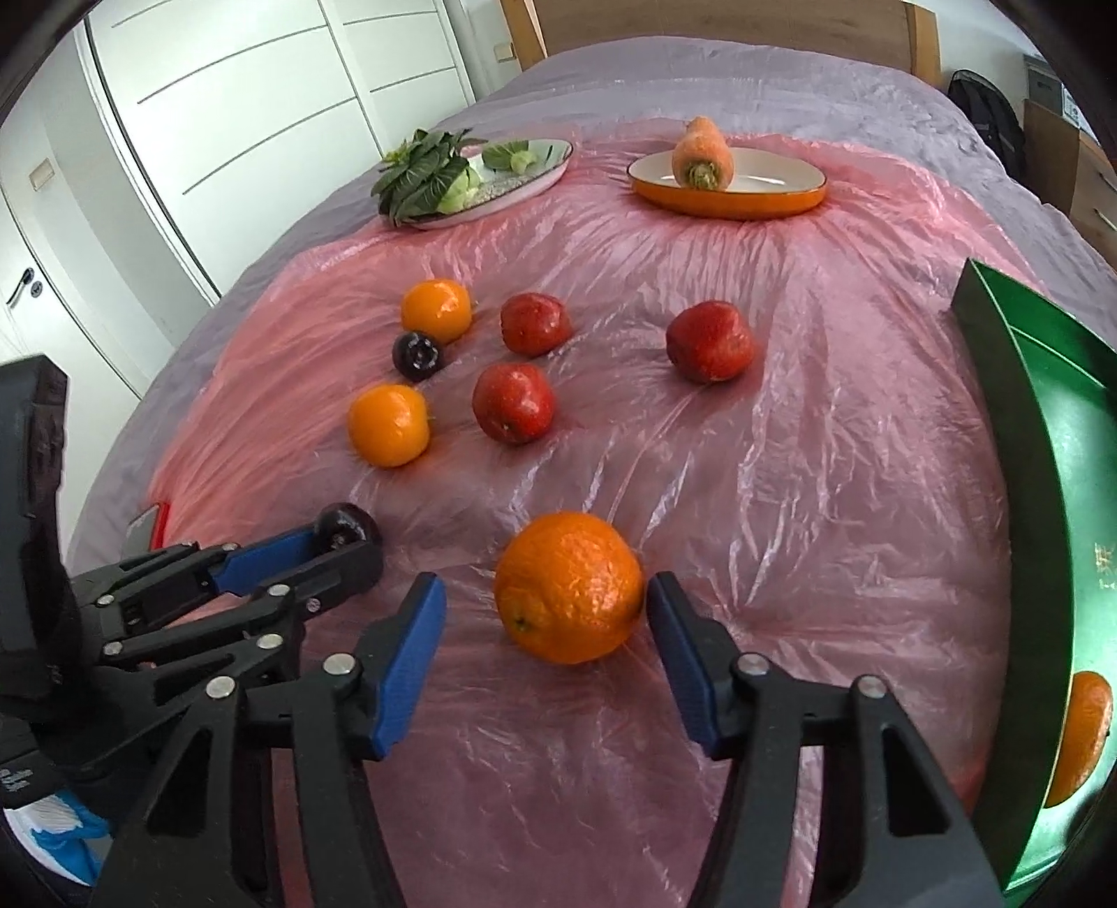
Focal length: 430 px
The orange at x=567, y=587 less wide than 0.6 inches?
no
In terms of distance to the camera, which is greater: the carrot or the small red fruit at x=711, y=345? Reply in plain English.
Of the pair the carrot and the small red fruit at x=711, y=345, the one farther out is the carrot.
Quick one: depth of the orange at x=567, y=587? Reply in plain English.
The z-distance from the camera to the orange at x=567, y=587 is 4.1 inches.
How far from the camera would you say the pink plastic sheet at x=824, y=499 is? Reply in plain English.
In camera coordinates, the pink plastic sheet has a depth of 4.5 inches.
